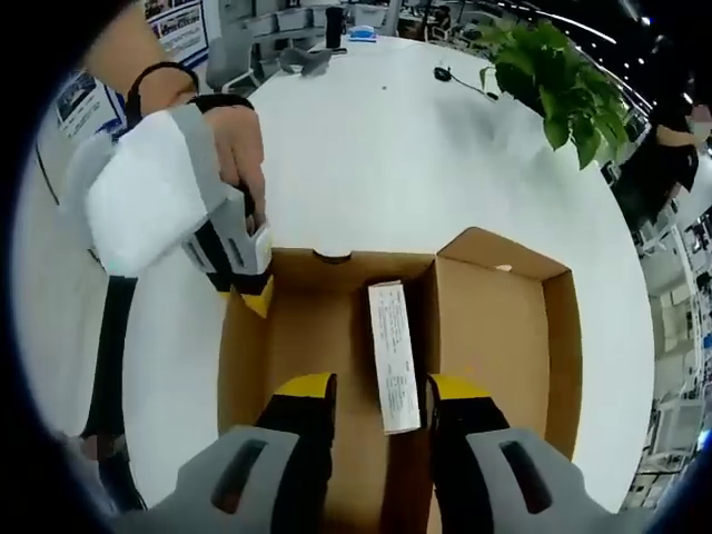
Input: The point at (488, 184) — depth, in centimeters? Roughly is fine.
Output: 42 cm
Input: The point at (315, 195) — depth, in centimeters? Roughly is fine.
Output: 34 cm
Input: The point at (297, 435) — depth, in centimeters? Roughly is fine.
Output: 6 cm
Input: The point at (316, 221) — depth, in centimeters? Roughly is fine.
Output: 32 cm
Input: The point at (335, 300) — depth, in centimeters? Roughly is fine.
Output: 27 cm
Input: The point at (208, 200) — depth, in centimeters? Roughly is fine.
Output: 9 cm
